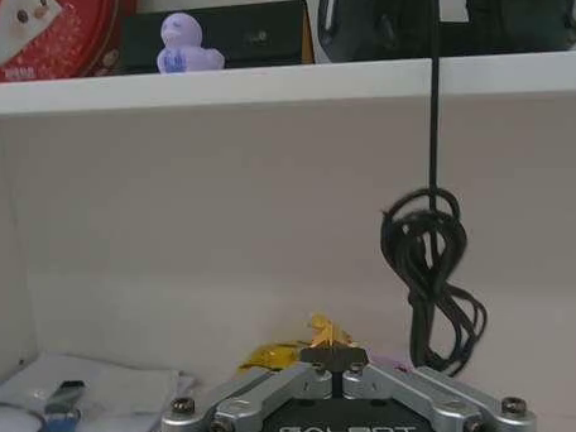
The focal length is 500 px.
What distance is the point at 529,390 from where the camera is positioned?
502 millimetres

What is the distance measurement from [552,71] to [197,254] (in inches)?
16.79

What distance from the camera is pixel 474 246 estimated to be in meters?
0.488

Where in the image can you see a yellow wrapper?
(318,334)

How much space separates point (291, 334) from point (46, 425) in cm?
26.4

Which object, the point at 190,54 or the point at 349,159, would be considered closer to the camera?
the point at 190,54

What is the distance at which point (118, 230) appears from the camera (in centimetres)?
59.1

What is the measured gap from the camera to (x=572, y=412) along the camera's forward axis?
1.623 feet

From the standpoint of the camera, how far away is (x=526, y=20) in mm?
251

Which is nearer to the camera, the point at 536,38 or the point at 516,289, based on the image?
the point at 536,38

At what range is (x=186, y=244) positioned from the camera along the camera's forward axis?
570mm

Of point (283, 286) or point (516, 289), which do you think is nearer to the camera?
point (516, 289)

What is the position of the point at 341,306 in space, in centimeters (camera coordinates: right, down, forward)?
(5.9, 9.9, 53.6)

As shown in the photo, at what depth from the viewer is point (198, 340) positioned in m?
0.593

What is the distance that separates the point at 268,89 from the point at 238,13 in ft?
0.607

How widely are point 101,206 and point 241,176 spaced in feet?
0.592

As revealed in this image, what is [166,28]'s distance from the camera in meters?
0.328

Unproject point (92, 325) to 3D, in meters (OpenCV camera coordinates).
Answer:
(-0.249, 0.140, 0.631)
